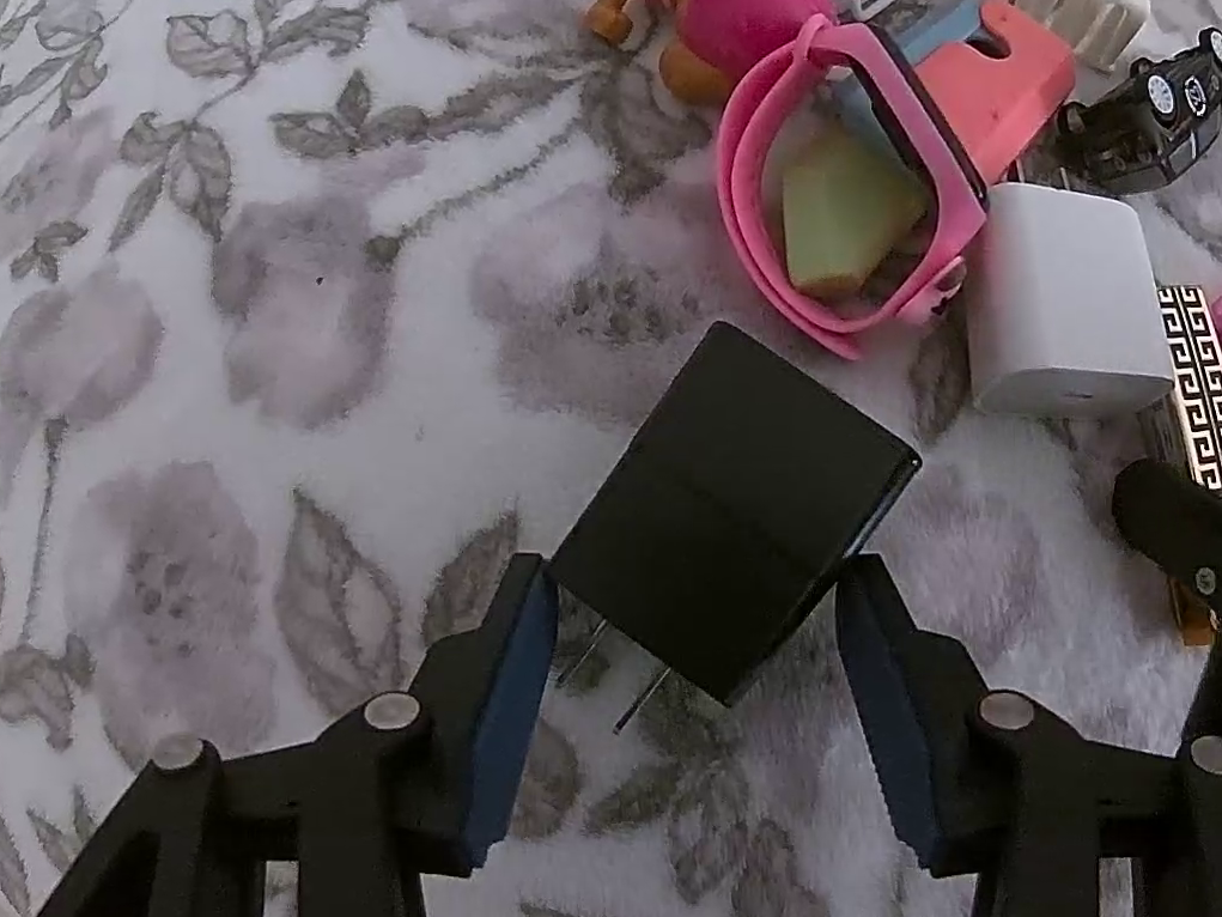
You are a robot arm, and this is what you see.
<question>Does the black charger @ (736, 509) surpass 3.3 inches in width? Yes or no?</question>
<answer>No.</answer>
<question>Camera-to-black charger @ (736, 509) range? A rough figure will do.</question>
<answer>4 inches.</answer>
